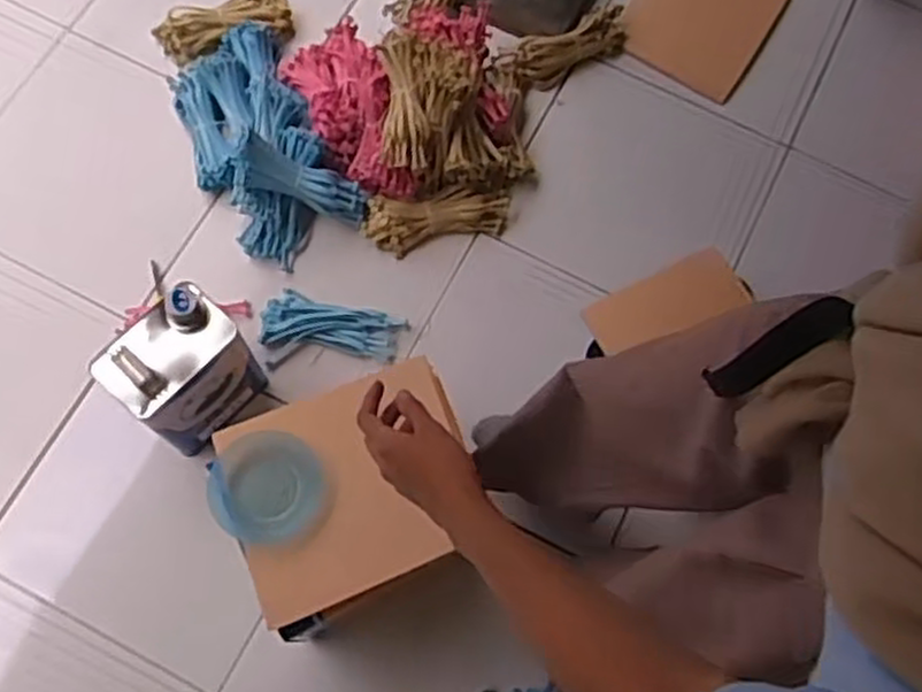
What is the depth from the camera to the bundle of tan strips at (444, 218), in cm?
137.4
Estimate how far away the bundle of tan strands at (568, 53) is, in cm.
147.7
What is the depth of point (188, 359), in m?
1.12
